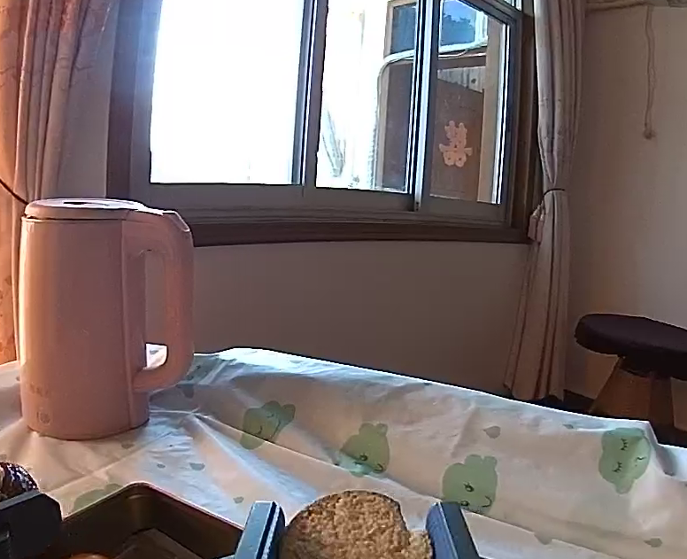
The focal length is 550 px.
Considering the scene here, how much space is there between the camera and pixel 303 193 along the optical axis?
62.46 inches

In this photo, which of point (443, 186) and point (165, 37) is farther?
point (443, 186)

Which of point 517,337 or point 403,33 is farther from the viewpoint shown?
point 517,337

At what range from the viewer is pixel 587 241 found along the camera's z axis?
2.41m

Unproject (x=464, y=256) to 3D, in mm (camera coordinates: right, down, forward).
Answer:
(458, -94, 2045)

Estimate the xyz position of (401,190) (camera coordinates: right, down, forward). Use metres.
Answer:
(0.207, -0.327, 1.953)

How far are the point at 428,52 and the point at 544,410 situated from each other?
1.72 metres

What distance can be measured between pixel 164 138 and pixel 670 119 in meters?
2.11

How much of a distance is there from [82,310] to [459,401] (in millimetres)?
340

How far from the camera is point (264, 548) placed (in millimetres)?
96

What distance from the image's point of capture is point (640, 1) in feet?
6.84

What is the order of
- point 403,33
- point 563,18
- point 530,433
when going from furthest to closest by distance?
point 563,18
point 403,33
point 530,433

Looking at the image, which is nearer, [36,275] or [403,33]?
[36,275]

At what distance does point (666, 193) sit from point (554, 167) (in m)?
0.55

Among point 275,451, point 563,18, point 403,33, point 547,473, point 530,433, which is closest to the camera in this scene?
point 547,473

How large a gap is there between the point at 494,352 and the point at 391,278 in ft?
2.45

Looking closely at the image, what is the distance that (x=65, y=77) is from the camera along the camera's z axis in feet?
3.03

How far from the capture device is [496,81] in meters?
2.24

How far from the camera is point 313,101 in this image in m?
1.56

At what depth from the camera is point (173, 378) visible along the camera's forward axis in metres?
0.48

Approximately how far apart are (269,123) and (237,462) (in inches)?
50.37

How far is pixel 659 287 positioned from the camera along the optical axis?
216.2 cm

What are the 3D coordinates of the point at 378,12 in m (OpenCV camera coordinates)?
(0.117, -0.950, 1.758)
